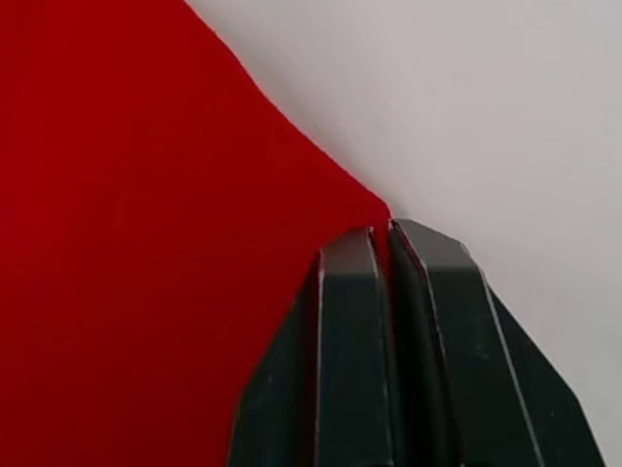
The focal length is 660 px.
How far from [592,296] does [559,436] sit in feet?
0.142

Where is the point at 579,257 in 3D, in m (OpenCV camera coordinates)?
(0.042, 0.004, 0.100)

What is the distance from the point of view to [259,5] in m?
0.117

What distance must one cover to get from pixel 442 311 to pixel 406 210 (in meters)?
0.042

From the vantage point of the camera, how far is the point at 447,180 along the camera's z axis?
0.106 meters

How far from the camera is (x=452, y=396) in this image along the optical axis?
62mm

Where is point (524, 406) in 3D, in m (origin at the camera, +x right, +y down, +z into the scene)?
(0.020, 0.016, 0.062)

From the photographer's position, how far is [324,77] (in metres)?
0.114

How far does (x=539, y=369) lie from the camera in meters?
0.066

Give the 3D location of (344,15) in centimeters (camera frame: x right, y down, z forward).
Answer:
(0.6, -3.8, 11.2)

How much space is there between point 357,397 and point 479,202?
5.3cm

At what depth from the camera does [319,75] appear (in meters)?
0.114

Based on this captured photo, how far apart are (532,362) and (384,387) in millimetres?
16

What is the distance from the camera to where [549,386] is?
0.064 meters

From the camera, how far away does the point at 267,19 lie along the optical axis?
0.381ft

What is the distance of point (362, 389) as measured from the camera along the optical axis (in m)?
0.062
